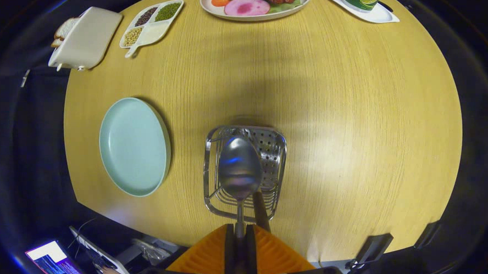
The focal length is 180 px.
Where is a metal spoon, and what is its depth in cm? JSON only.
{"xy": [239, 160], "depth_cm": 14.0}
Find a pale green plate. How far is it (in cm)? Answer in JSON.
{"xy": [134, 138], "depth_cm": 30.0}
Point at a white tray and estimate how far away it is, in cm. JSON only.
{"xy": [158, 33], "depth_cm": 24.3}
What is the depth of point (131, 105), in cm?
27.8
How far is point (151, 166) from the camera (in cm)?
30.1
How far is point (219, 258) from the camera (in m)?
0.088
